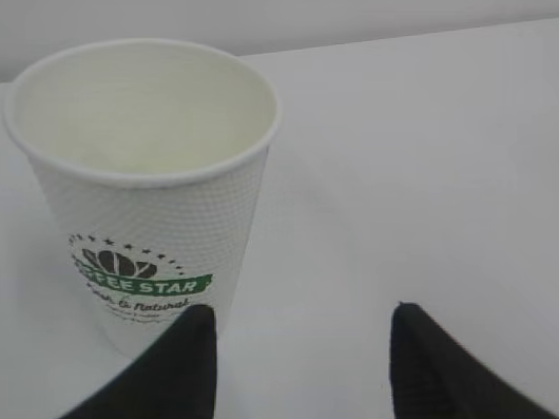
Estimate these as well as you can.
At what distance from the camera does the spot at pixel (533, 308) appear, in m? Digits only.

0.311

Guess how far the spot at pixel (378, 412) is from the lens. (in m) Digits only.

0.249

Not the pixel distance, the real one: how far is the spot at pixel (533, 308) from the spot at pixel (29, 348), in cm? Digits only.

28.1

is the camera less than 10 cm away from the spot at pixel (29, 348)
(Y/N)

N.

